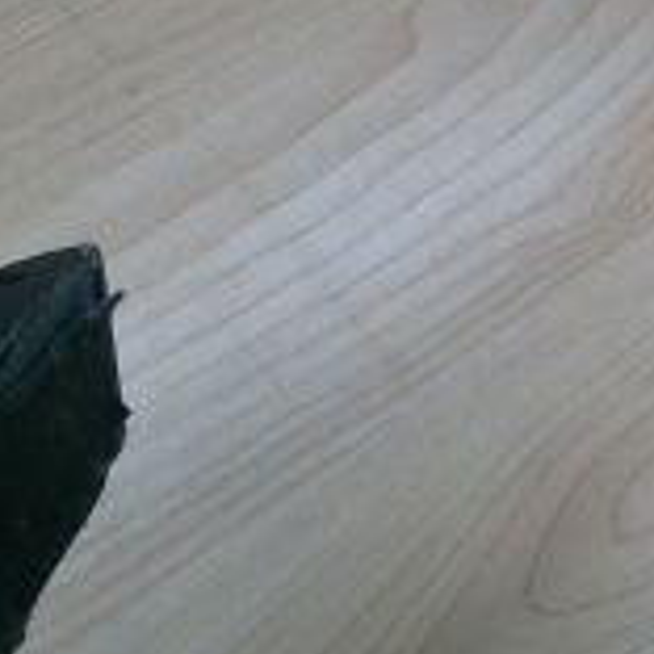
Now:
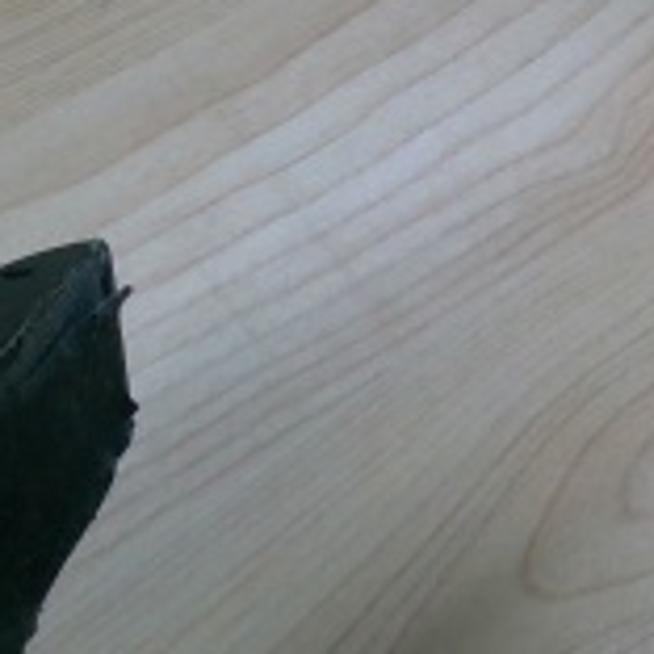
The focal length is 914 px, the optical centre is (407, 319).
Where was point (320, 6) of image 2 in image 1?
[328, 84]
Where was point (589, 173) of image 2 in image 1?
[574, 230]
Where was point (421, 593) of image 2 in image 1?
[436, 613]
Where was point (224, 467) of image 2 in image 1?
[257, 506]
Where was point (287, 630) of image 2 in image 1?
[318, 650]
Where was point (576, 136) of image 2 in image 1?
[562, 196]
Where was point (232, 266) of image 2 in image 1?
[258, 324]
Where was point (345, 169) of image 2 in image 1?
[356, 234]
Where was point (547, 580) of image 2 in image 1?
[548, 599]
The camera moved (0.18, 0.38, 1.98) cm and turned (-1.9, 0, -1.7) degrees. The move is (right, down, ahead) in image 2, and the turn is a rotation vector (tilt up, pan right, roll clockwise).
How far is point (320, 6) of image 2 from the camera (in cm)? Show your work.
Same point in image 1: (328, 84)
Lens distortion: small
Corrected for the turn = (328, 84) rotated by (1.9, 0, 1.7) degrees = (335, 49)
Parallax in y = 49 - 6 = 43 px
Pixels from centre = 49 - 319 = -270 px
Depth = (focal length * move down - pixels from centre * move ahead) / parallax = (914 * 0.38 - (-270) * 1.98) / 43 = (347.32 - (-534.6)) / 43 = 881.92 / 43 = 20.5 cm
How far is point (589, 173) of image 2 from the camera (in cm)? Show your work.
Same point in image 1: (574, 230)
Lens distortion: small
Corrected for the turn = (574, 230) rotated by (1.9, 0, 1.7) degrees = (578, 204)
Parallax in y = 204 - 173 = 31 px
Pixels from centre = 204 - 319 = -115 px
Depth = (focal length * move down - pixels from centre * move ahead) / parallax = (914 * 0.38 - (-115) * 1.98) / 31 = (347.32 - (-227.7)) / 31 = 575.02 / 31 = 18.5 cm
